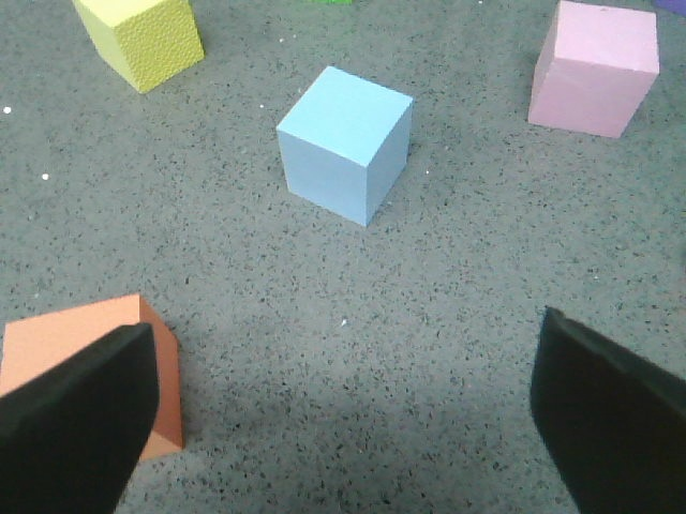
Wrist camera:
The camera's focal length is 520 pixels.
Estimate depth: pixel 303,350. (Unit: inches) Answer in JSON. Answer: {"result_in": 11.5}
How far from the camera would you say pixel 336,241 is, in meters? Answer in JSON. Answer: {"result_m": 0.330}
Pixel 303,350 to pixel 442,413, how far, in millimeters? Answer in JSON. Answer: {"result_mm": 81}
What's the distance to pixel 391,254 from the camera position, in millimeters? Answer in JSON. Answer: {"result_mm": 324}
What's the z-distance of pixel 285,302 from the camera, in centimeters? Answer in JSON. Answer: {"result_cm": 30.9}
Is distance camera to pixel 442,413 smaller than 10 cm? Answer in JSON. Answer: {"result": false}
